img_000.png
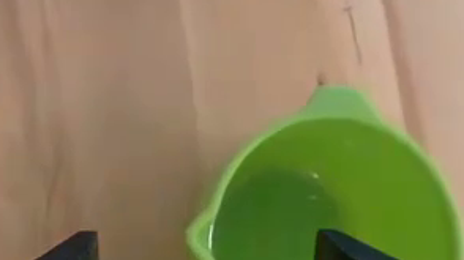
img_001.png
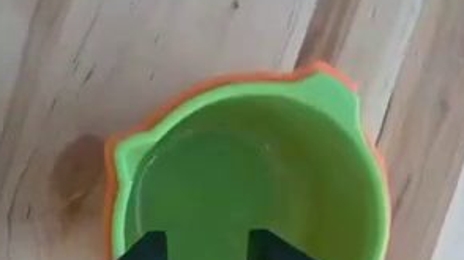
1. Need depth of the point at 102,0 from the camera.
It's about 18.3 cm away.
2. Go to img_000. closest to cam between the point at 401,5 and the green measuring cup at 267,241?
The green measuring cup at 267,241, I think.
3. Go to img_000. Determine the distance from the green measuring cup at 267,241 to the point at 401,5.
My estimate is 11.8 cm.
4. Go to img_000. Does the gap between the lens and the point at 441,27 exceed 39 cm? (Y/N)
N
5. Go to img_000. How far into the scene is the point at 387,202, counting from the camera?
Its depth is about 17.5 cm.
